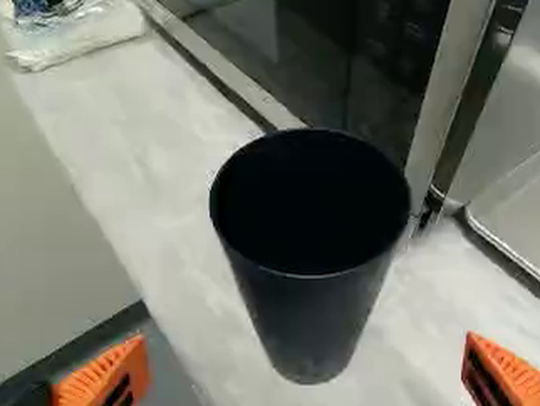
Question: Is the point at column 389, row 339 or is the point at column 24, row 37 the farther one from the camera?
Answer: point at column 24, row 37

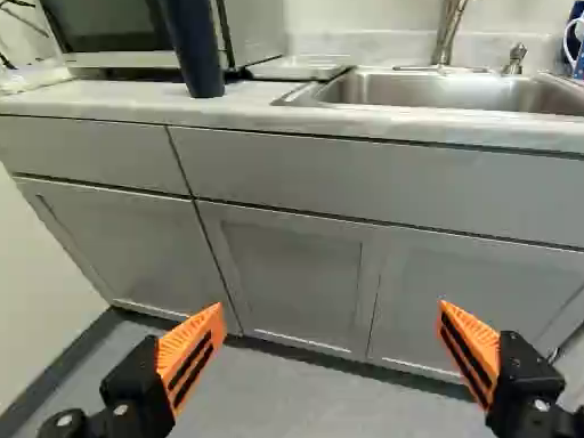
Question: Is the point at column 163, row 157 or is the point at column 65, row 382 the farther one from the camera?
Answer: point at column 65, row 382

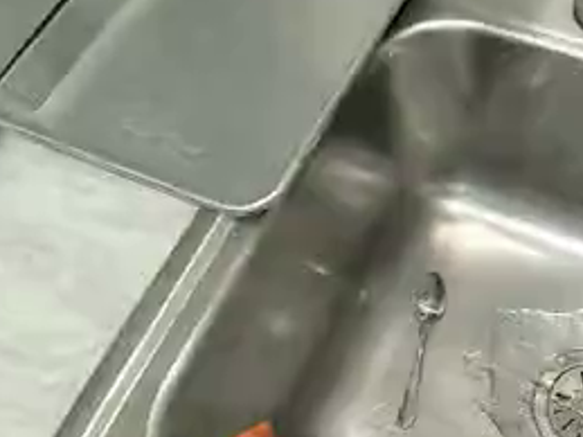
Question: Is the point at column 244, row 354 or is the point at column 444, row 183 the farther one from the camera?
Answer: point at column 444, row 183

